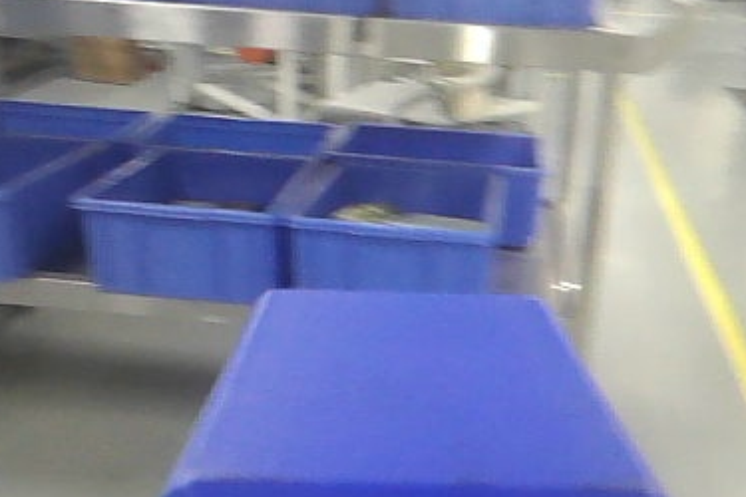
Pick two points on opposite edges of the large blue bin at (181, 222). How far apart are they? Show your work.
Physical span ≈ 34.4 cm
Edges: (83, 214), (281, 232)
Apparent span = sqrt((281 - 83)^2 + (232 - 214)^2) = 199 px
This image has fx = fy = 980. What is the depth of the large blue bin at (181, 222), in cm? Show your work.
Depth = focal length * physical span / apparent span = 980 * 34.4 / 199 = 169.4 cm
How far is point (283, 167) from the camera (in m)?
2.049
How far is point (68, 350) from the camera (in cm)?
247.1
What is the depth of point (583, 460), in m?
0.089
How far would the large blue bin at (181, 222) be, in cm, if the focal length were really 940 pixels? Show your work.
Depth = focal length * physical span / apparent span = 940 * 34.4 / 199 = 162.5 cm
